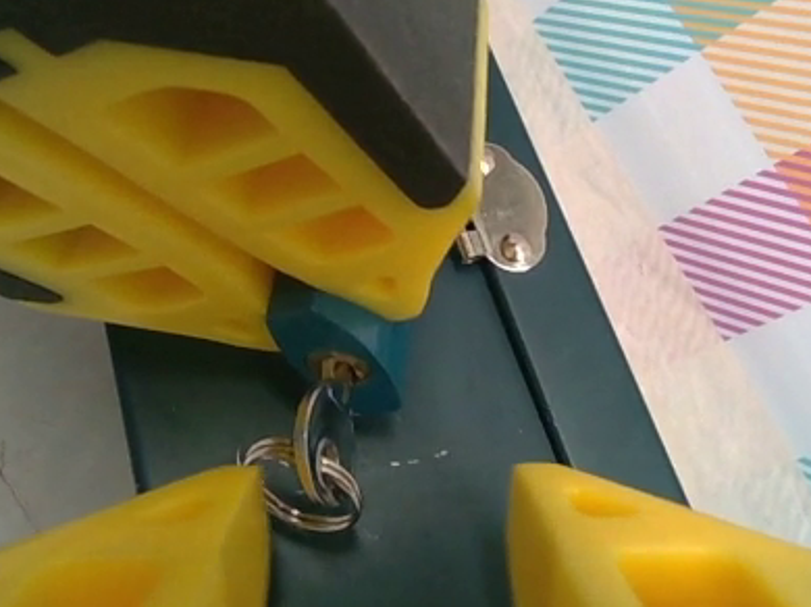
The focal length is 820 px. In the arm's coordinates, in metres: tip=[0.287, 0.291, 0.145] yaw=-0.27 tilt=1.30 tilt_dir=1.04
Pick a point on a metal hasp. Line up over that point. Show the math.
Metal hasp: at (506, 233)
Going straight down, the gripper lands at: (334, 532)
Error right in the picture ≈ 0.020 m
Error up in the picture ≈ 0.047 m
Picture right, in the arm's axes = (cos(yaw), sin(yaw)) = (cos(-0.27), sin(-0.27)) = (0.964, -0.267)
Picture up, in the arm's axes = (-sin(yaw), cos(yaw)) = (0.267, 0.964)
Move = error right · picture right + error up · picture up = 0.020 · (0.964, -0.267) + 0.047 · (0.267, 0.964) = (0.032, 0.040) m
Goal = tip + move = (0.287, 0.291) + (0.032, 0.040) = (0.319, 0.331) m
Length of the move = √(0.032² + 0.040²) = 0.051 m
Lined up to begin with (within 0.02 m)? 0.051 ≥ 0.02, so no
